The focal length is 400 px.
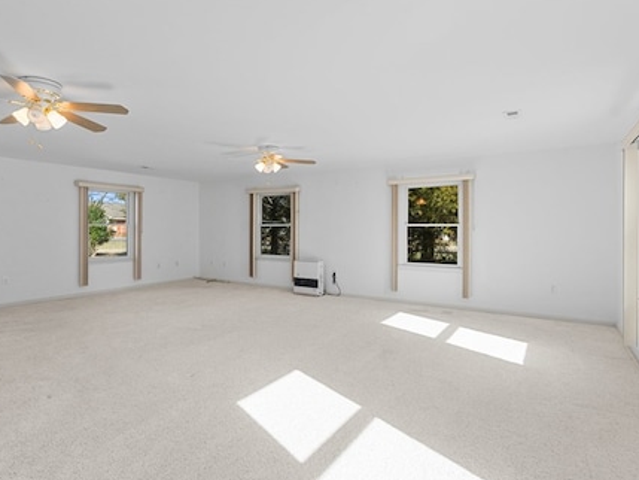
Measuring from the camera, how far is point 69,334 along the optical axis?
4333mm

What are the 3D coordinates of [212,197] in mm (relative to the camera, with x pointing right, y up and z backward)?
(-2487, 983, -8832)

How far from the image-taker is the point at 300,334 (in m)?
4.61

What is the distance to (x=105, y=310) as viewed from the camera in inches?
221

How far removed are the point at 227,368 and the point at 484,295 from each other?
417 cm

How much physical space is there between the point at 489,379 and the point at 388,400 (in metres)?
1.00

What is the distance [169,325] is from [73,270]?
3.08 metres

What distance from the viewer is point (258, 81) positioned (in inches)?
110

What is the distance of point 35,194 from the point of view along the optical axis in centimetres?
604

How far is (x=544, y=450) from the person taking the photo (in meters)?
2.34

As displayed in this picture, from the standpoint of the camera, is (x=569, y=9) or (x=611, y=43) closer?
(x=569, y=9)

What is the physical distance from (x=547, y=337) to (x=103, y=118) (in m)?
5.27

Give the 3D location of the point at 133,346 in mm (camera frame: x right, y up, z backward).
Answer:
(-1939, -1095, -3986)

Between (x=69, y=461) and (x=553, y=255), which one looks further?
(x=553, y=255)

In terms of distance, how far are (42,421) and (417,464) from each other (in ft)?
7.42

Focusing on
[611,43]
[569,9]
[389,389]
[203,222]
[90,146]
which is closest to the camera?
[569,9]

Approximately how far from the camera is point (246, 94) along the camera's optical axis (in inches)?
121

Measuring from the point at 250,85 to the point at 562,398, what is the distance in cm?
320

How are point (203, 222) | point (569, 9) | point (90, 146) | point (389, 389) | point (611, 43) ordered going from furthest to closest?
point (203, 222)
point (90, 146)
point (389, 389)
point (611, 43)
point (569, 9)

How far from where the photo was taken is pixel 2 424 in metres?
2.34

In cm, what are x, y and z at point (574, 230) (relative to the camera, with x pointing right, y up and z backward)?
(332, 14, -552)

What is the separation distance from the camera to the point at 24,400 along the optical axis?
2.66 m

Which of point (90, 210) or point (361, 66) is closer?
point (361, 66)
